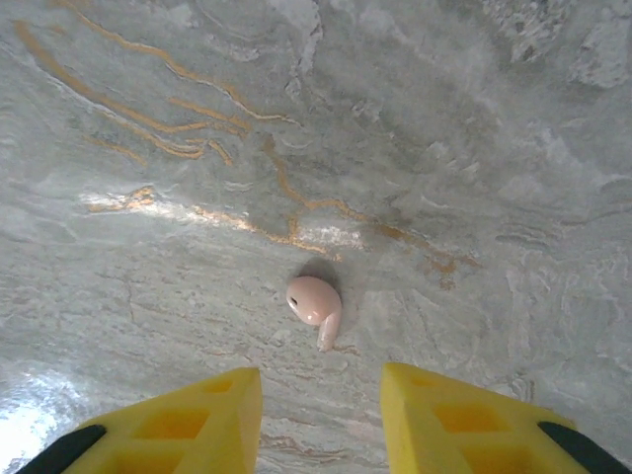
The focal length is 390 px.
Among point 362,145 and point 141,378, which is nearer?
point 362,145

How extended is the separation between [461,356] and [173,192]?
0.117 metres

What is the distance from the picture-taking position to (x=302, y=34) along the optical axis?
94 mm

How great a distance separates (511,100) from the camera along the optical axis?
9.9 centimetres

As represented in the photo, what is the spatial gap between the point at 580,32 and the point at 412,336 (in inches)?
4.01

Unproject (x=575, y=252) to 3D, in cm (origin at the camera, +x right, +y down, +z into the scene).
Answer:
(8.2, 0.5, 12.1)

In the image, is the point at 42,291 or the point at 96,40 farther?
the point at 42,291

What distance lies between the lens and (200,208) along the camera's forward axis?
0.118 m

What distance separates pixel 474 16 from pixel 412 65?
0.68 inches

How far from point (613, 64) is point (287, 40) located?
8.1 cm

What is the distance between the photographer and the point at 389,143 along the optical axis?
10.6 centimetres

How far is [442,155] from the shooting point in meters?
0.107

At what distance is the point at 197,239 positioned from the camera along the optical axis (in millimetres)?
123

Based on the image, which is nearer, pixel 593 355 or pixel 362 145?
pixel 362 145

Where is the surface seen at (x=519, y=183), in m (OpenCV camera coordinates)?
(0.058, -0.016, 0.110)

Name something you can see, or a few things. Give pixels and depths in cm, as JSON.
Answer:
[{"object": "bench", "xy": [148, 98], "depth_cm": 10.2}]

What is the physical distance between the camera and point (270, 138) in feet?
0.350

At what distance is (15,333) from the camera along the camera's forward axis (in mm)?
146
